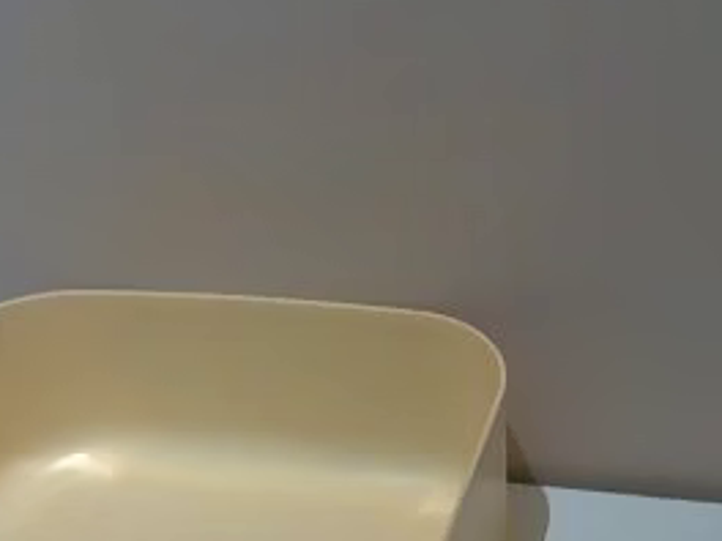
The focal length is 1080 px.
Say which is nearer to the lens: point (181, 170) or point (682, 170). Answer: point (682, 170)
Point (272, 312) is how far from the camera? Roughly is fine. Answer: 45 cm
How far from the camera would you say point (531, 20) is? Roughly is fine. Answer: 35 cm
